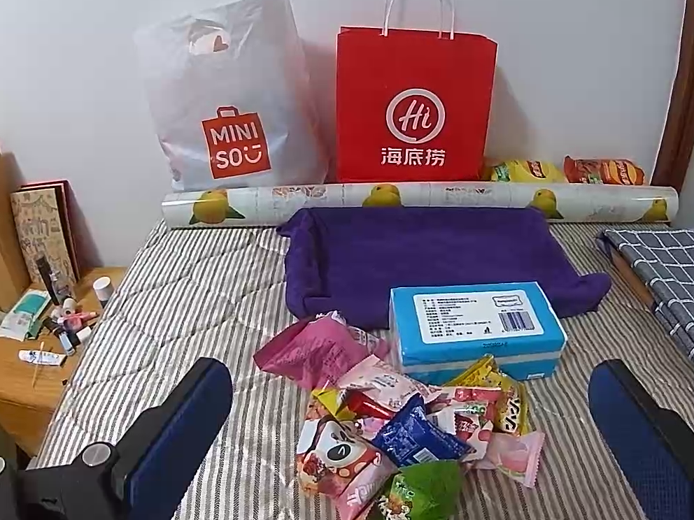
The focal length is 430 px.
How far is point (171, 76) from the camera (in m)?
0.490
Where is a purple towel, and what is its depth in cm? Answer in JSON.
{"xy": [433, 258], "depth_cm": 56.5}
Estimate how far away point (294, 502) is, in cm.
27.3
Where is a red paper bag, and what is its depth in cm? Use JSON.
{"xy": [415, 104], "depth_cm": 59.1}
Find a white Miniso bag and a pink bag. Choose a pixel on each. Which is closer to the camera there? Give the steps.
White Miniso bag: pixel (230, 97), depth ~ 51.4 cm
Pink bag: pixel (314, 349), depth ~ 34.6 cm
Depths: 34.6 < 51.4
Closer: pink bag
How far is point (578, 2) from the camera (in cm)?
64.9
